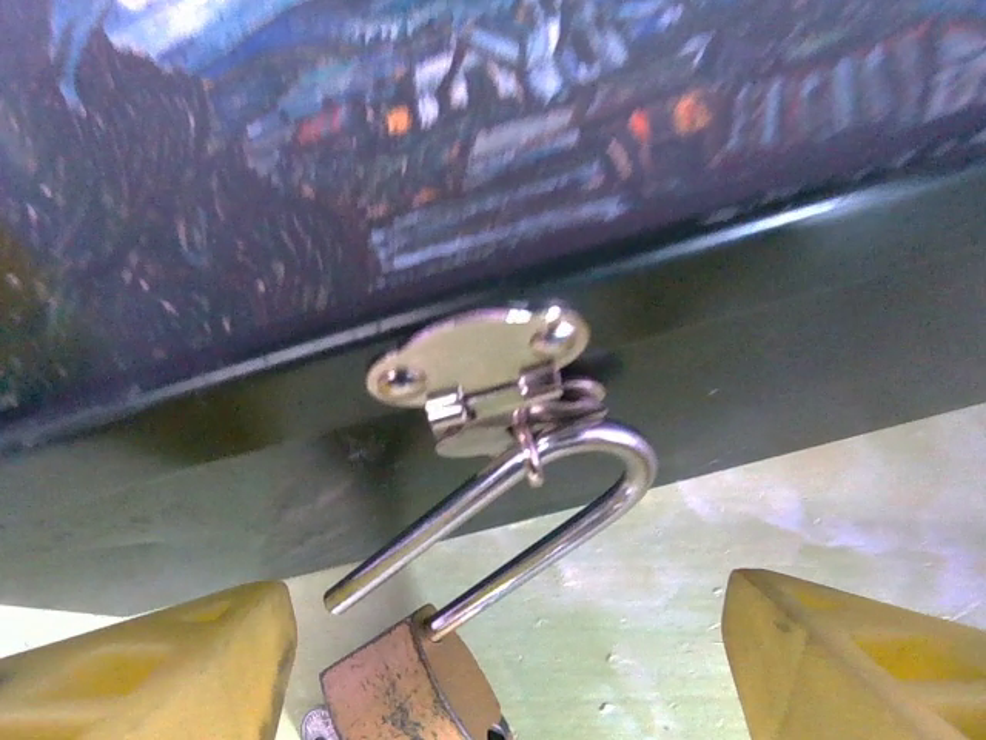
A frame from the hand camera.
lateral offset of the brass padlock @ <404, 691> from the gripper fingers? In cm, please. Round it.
About 2 cm to the left.

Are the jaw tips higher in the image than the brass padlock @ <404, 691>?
Yes.

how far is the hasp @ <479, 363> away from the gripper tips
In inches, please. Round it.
2 in, roughly.

